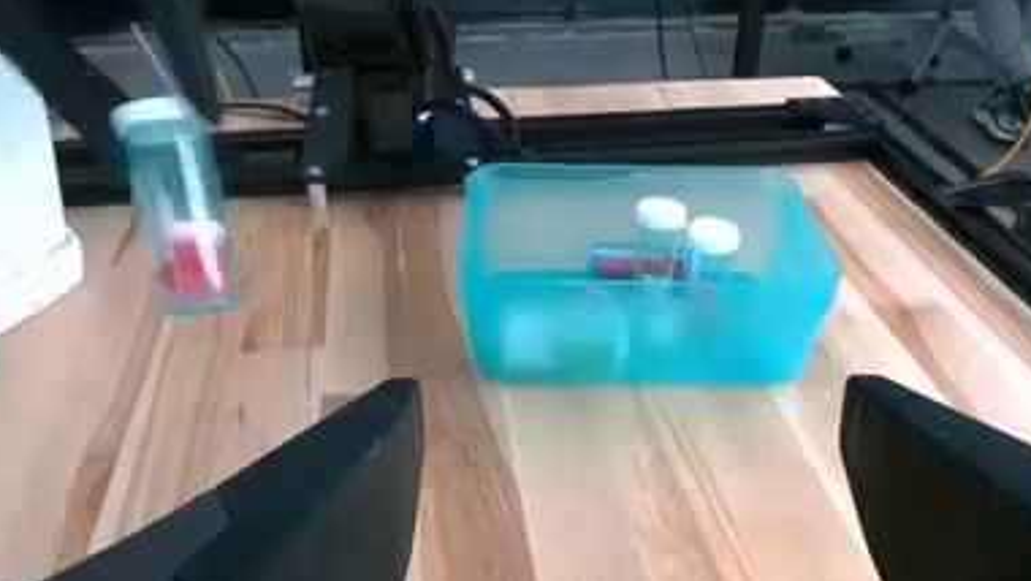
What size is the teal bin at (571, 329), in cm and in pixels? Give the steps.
True size ≈ 17.6 cm
Edges: (459, 275), (839, 275)
Size in the image = 839 − 459 = 380 px
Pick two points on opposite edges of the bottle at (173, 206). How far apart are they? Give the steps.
True size ≈ 2.3 cm
Edges: (140, 216), (222, 193)
Size in the image = √((222 − 140)² + (216 − 193)²) = 85 px
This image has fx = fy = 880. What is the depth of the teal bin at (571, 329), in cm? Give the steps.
Depth = focal length × true size ÷ size in the image = 880 × 17.6 ÷ 380 = 40.8 cm
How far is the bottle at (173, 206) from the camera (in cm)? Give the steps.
Depth = focal length × true size ÷ size in the image = 880 × 2.3 ÷ 85 = 23.8 cm
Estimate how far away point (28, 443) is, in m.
0.385
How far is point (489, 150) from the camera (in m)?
0.624
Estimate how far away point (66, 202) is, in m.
0.567
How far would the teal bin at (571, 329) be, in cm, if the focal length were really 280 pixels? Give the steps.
Depth = focal length × true size ÷ size in the image = 280 × 17.6 ÷ 380 = 13.0 cm
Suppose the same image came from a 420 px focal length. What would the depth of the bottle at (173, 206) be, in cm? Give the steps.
Depth = focal length × true size ÷ size in the image = 420 × 2.3 ÷ 85 = 11.4 cm
